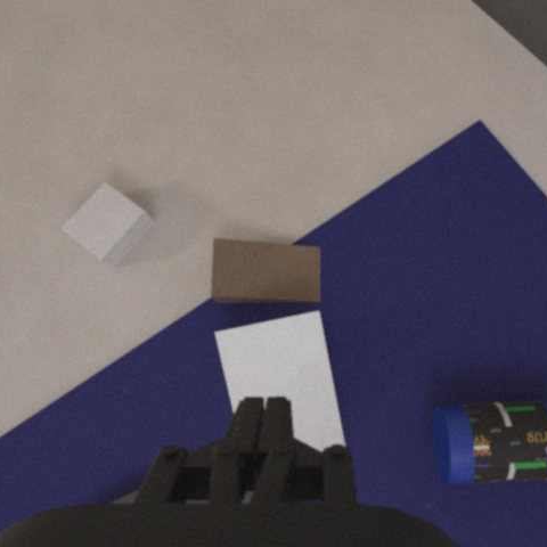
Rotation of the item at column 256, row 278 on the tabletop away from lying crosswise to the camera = 1 degree
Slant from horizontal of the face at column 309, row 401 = 26 degrees
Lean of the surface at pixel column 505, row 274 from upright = 90 degrees
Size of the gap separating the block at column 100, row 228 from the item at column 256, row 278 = 0.055 m
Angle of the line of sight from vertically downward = 16 degrees
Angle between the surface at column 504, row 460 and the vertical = 64 degrees
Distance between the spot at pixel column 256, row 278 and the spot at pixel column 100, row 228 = 0.120 m
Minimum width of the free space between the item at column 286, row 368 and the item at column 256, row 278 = 0.016 m
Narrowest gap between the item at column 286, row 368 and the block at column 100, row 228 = 0.105 m
